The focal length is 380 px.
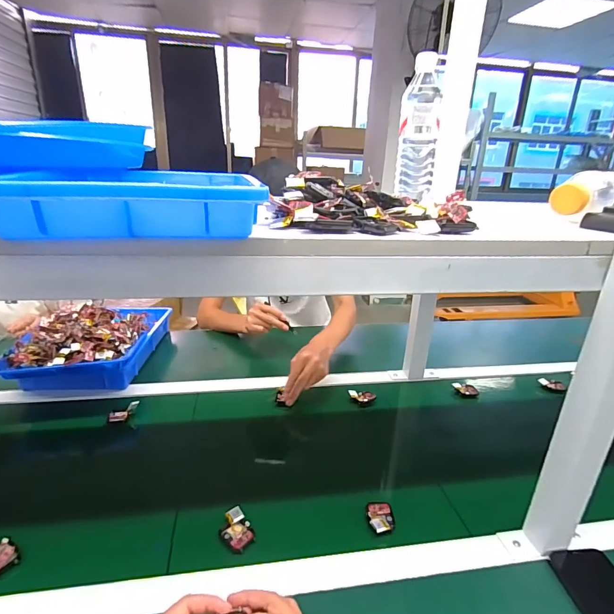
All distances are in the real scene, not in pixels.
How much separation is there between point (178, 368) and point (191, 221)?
0.727 m

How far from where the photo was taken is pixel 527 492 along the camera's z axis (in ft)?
1.745

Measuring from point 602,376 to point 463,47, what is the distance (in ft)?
1.932

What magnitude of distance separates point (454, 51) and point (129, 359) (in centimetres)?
86.3

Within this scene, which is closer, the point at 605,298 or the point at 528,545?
the point at 605,298

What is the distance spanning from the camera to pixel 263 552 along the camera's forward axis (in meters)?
0.494

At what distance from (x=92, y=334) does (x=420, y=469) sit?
820 mm

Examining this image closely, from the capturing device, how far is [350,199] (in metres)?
0.419

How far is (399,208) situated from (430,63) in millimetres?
324

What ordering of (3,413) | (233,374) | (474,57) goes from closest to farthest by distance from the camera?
(474,57) < (3,413) < (233,374)

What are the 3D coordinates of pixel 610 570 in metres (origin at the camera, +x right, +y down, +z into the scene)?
(0.375, 0.326, 0.468)

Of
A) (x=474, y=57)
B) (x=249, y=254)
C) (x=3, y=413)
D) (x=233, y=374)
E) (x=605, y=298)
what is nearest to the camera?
(x=249, y=254)

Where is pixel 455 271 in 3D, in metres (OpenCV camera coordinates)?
(0.148, -0.036, 0.376)

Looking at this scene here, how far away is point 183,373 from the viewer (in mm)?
948

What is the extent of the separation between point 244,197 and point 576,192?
0.405 meters

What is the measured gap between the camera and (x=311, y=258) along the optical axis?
352 mm

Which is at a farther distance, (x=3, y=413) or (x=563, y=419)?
(x=3, y=413)

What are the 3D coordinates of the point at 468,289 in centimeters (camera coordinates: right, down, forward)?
(16.7, -1.8, 39.0)

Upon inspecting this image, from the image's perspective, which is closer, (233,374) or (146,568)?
(146,568)

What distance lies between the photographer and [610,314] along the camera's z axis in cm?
39.8

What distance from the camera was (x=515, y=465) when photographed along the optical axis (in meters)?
0.851

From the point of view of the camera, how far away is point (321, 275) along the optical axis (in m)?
0.357

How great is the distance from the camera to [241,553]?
48.8 cm
